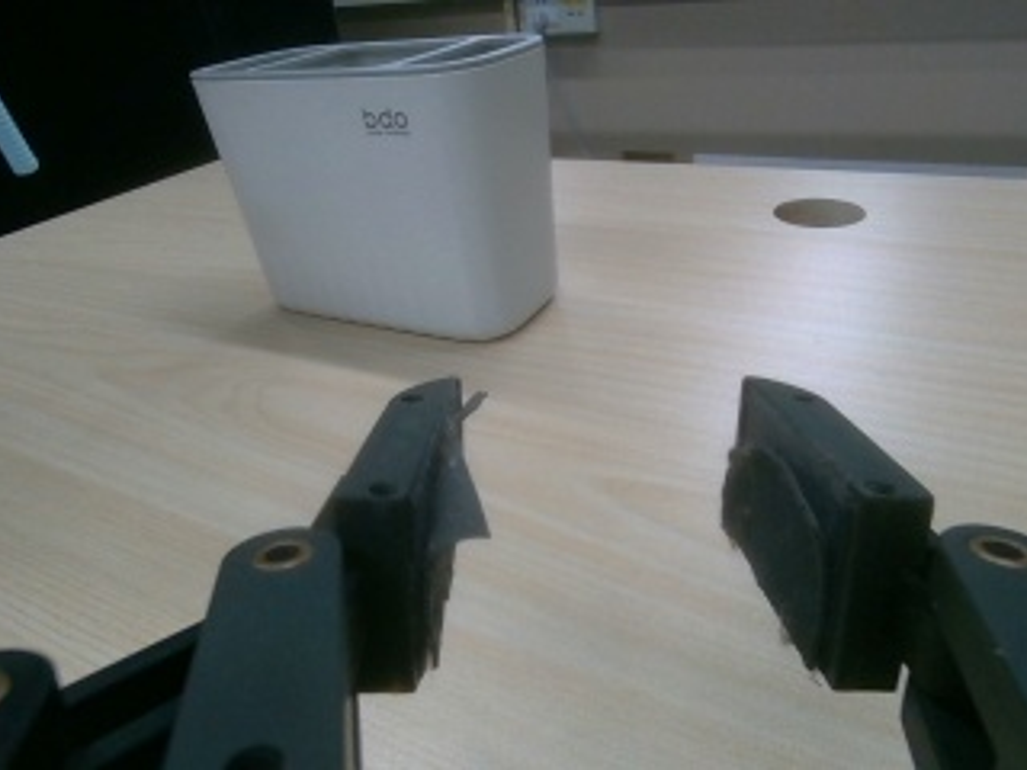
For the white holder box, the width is 140 millimeters.
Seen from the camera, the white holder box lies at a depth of 259 millimeters.
